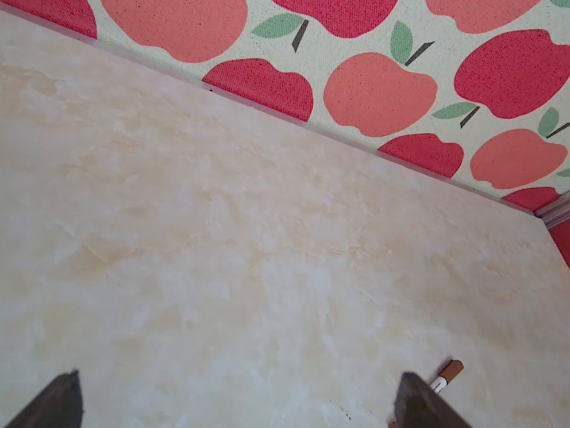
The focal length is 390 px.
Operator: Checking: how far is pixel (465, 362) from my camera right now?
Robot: 20.8 in.
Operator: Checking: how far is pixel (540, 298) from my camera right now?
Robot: 27.8 in.
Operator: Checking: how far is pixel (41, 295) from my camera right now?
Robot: 11.4 in.
